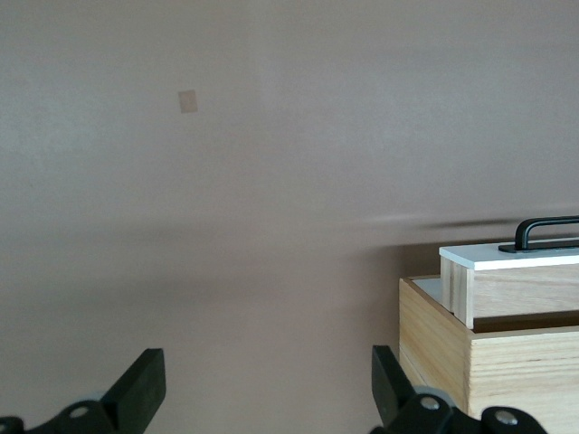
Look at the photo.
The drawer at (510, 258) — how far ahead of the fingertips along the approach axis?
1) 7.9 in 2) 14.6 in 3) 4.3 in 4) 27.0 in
1
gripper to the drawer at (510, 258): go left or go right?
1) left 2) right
2
